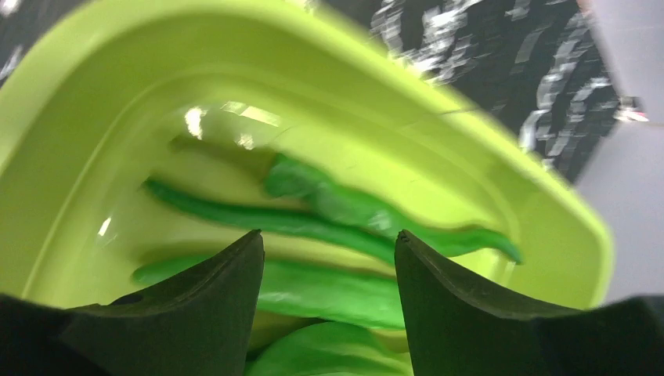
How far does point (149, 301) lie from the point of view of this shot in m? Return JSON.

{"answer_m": 0.070}

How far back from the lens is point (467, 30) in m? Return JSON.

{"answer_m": 0.228}

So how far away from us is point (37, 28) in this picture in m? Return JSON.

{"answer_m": 0.131}

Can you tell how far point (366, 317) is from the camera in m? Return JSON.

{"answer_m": 0.217}

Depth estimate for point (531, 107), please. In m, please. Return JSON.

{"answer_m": 0.279}

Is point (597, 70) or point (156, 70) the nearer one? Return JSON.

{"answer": "point (156, 70)"}

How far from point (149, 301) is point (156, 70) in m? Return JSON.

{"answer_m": 0.105}

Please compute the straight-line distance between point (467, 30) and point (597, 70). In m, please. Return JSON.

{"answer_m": 0.174}

